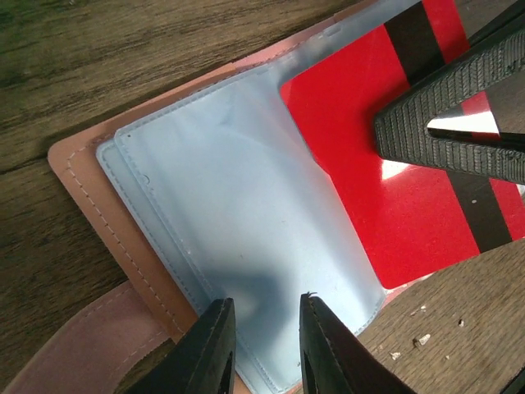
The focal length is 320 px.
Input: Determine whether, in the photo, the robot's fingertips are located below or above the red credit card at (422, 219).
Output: Below.
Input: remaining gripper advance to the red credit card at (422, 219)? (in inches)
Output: 1.0 in.
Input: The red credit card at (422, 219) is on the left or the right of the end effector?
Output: Right.
